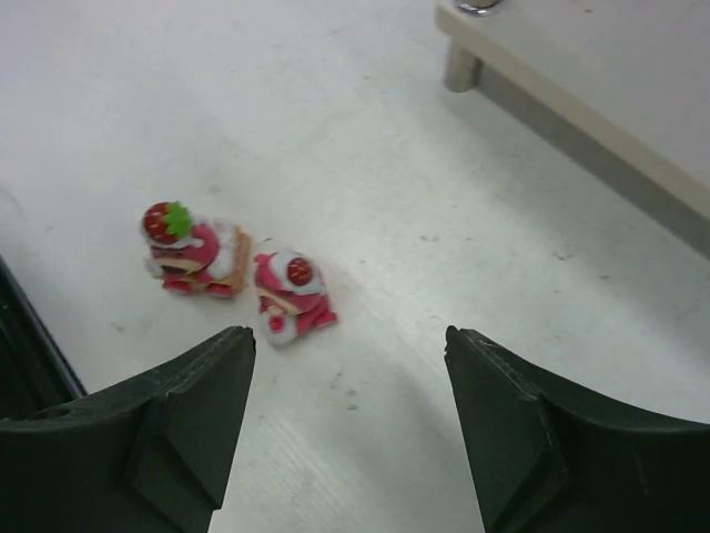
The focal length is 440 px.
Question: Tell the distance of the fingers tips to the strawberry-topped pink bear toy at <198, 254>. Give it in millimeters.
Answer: Approximately 115 millimeters.

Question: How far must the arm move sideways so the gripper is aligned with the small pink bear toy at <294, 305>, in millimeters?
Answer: It's 26 millimeters to the left.

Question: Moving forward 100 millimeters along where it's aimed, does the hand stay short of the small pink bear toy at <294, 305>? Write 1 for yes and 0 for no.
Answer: 0

